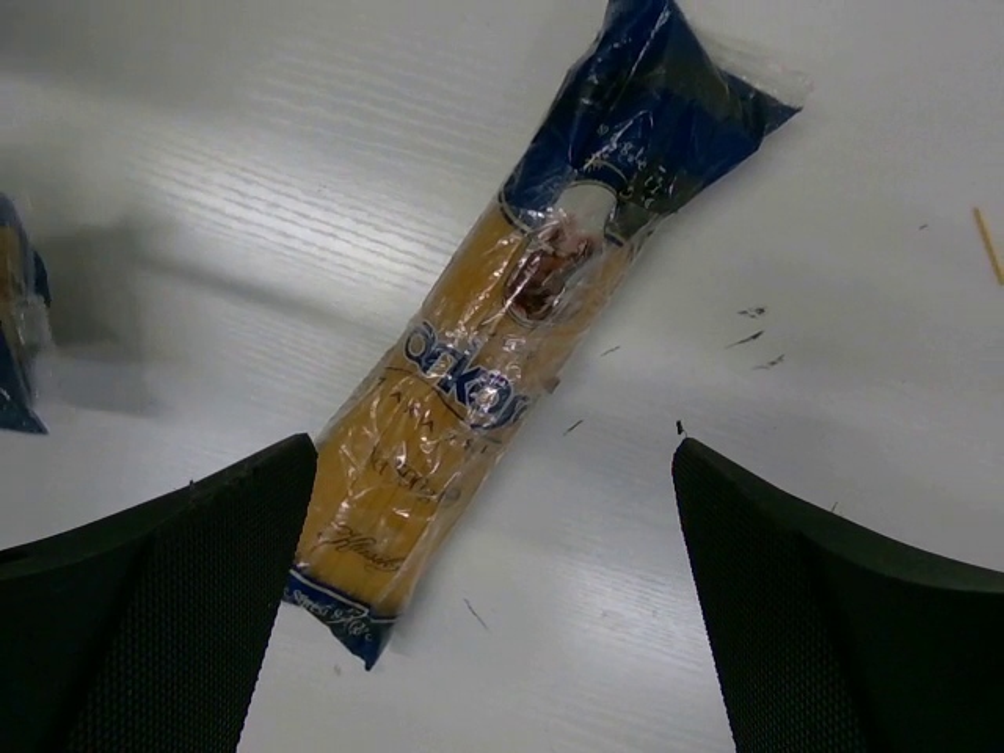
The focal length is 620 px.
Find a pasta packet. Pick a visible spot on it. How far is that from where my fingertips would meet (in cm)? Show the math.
Where the fingertips would meet: pixel (491, 451), depth: about 14.9 cm
Pasta packet: pixel (650, 121), depth: about 20.4 cm
Forward = object depth - fingertip depth = 20.4 - 14.9 = 5.5 cm
Right of the fingertips: about 5.1 cm
Down from the fingertips: about -10.3 cm
Distance = sqrt(forward^2 + right^2 + down^2) = sqrt(5.5^2 + 5.1^2 + (-10.3)^2) = 12.7 cm
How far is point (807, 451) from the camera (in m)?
0.26
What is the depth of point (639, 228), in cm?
22.1
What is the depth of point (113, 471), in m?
0.28
